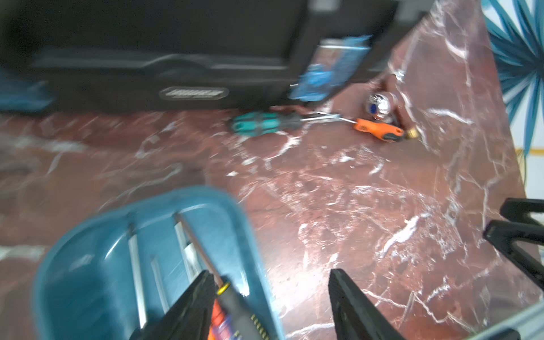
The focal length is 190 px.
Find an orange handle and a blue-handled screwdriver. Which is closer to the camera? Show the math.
Orange handle: at (386, 131), depth ≈ 30.4 cm
Blue-handled screwdriver: at (257, 123), depth ≈ 23.9 cm
Depths: 23.9 < 30.4
Closer: blue-handled screwdriver
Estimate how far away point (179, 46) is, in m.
0.132
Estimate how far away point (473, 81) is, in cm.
42.1
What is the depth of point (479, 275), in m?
0.353
